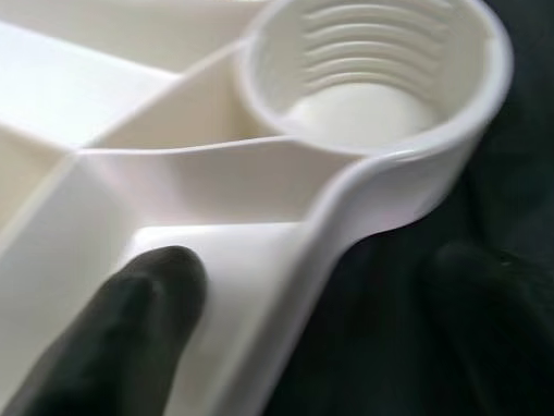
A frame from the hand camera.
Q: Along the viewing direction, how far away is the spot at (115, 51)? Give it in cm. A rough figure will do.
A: 15 centimetres.
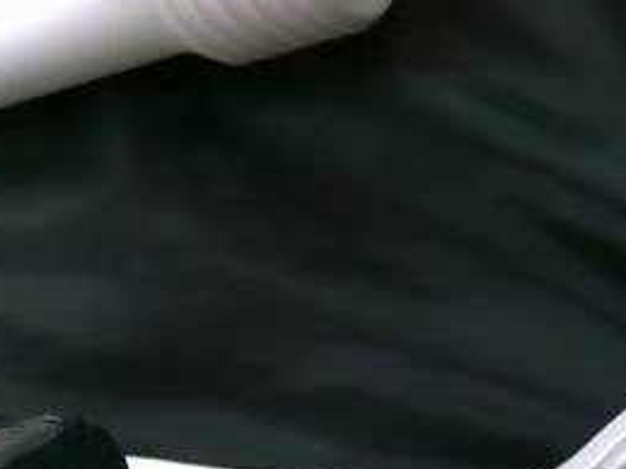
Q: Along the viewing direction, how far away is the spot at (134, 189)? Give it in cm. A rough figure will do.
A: 20 centimetres.
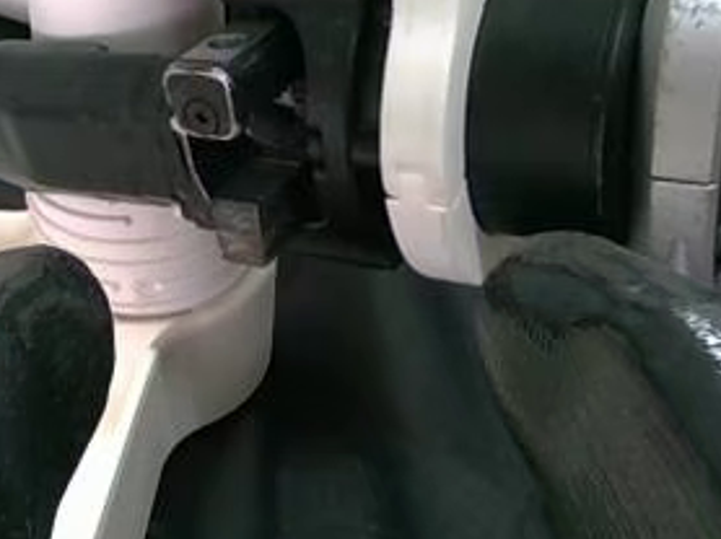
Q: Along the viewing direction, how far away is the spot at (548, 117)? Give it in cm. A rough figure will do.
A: 14 centimetres.
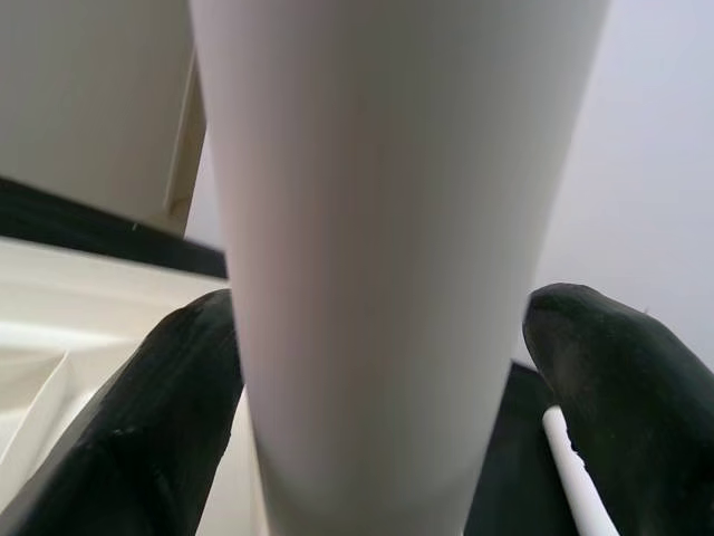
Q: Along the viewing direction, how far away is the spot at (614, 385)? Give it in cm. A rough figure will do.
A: 7 centimetres.
